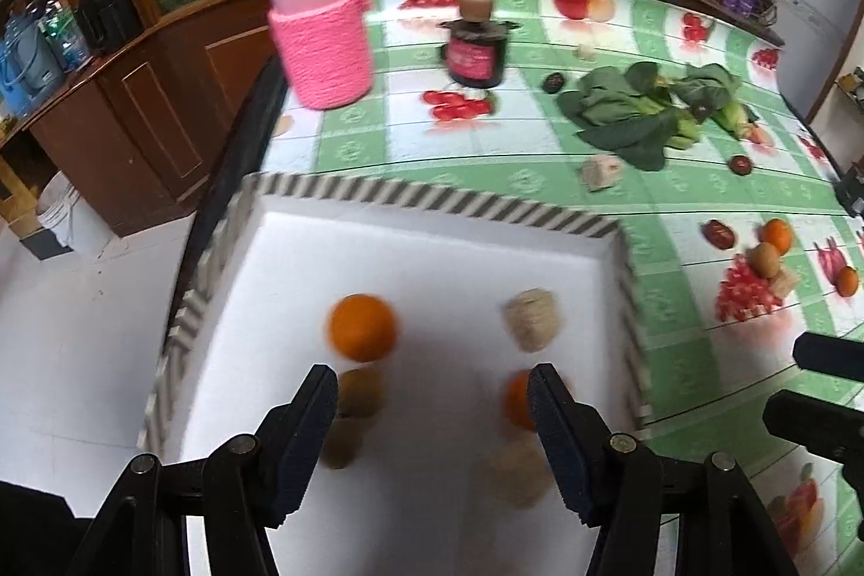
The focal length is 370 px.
please estimate depth for the smooth orange at (361, 326)

Approx. 161 millimetres.

Quick check: width of the smooth orange at (361, 326)?

Approx. 32 millimetres.

The pink knitted-sleeve jar at (321, 45) or the crumbly tan cube at (534, 320), farther from camera?

The pink knitted-sleeve jar.

